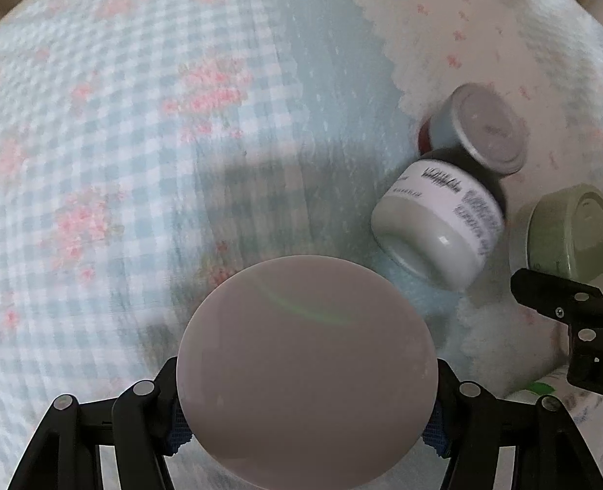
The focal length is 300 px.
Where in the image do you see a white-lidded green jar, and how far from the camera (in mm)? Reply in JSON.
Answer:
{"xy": [304, 374], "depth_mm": 65}

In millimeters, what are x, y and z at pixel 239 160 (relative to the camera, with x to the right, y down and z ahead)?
(-31, -43, 145)

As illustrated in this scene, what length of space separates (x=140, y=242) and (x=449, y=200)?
14.1 centimetres

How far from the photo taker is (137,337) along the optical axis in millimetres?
128

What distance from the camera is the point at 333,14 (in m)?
0.165

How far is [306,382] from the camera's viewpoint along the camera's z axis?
0.212 ft

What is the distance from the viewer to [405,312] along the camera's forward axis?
0.237ft

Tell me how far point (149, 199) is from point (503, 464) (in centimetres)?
24.7

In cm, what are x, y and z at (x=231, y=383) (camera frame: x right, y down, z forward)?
(-1.7, 3.3, 6.4)

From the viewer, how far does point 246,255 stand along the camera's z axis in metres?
0.139

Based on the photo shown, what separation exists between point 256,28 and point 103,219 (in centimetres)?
15.1

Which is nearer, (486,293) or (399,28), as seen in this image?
(486,293)

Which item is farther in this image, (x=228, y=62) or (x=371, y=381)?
(x=228, y=62)

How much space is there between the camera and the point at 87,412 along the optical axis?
2.43 inches

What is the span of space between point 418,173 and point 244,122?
9.2 cm

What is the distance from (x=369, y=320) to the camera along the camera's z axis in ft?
0.229

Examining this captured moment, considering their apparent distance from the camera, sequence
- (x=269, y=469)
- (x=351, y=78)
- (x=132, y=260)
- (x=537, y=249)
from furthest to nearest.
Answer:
(x=351, y=78) > (x=132, y=260) > (x=537, y=249) > (x=269, y=469)

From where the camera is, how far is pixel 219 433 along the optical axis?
62 mm
